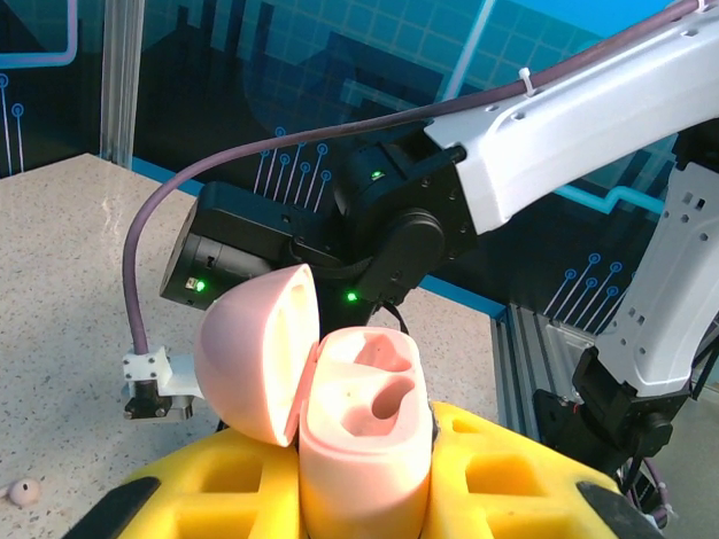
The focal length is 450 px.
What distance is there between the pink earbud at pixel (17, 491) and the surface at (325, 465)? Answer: 340mm
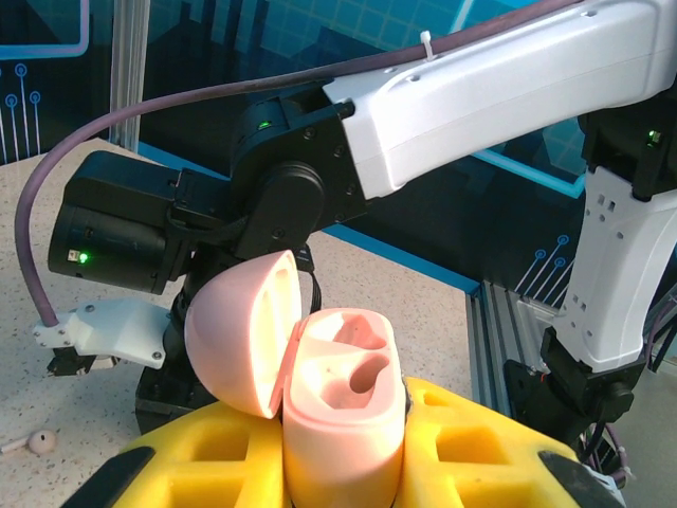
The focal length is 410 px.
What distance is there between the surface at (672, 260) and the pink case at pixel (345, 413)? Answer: 740mm
